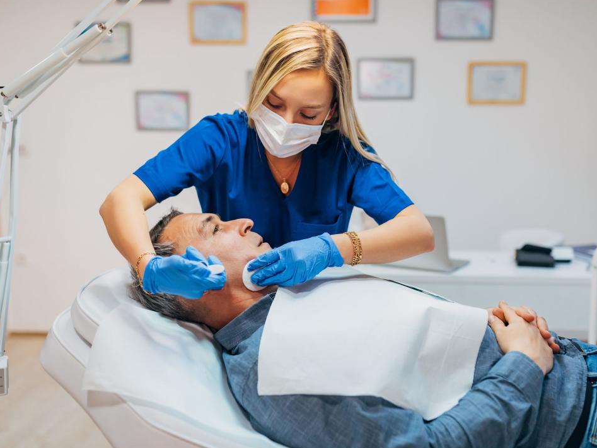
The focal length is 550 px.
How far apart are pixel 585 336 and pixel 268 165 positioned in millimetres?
1678

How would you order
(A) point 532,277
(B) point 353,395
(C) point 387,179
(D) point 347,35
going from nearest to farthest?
(B) point 353,395 → (C) point 387,179 → (A) point 532,277 → (D) point 347,35

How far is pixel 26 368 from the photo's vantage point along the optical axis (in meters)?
3.05

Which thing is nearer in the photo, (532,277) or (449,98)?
(532,277)

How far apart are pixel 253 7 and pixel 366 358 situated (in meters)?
2.96

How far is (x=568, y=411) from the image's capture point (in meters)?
1.11

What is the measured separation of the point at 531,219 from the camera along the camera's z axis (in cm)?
360

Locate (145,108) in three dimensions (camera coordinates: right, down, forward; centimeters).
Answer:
(-99, -75, 355)

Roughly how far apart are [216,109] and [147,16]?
0.72 m

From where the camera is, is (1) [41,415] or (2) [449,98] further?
(2) [449,98]

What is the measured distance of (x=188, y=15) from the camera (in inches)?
137

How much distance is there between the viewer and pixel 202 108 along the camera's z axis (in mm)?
3565

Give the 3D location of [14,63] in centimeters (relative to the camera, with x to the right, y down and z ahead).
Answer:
(-182, -103, 352)

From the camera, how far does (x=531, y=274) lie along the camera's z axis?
232 centimetres

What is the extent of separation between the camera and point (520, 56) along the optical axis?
346 cm

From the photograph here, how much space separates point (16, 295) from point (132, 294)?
9.06ft

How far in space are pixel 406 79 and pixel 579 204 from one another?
1391mm

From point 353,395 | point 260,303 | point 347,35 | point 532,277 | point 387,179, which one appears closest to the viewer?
point 353,395

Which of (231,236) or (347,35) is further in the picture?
(347,35)

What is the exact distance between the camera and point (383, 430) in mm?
954

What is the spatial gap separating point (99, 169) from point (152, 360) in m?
2.80

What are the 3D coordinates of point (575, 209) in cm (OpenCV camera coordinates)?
(181, -9, 358)

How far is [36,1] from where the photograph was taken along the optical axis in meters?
3.47
